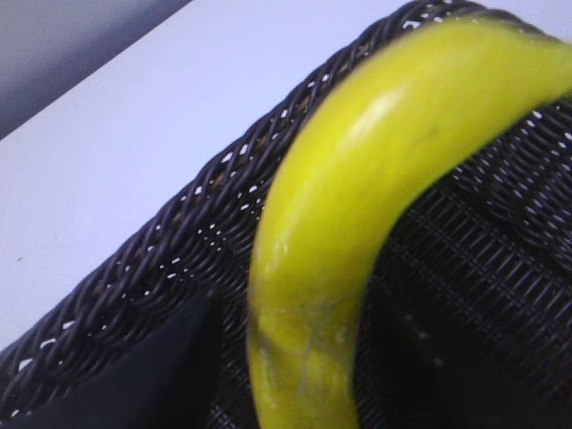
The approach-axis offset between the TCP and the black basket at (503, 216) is 10.9cm.
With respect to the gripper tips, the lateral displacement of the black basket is 10.8cm to the right.
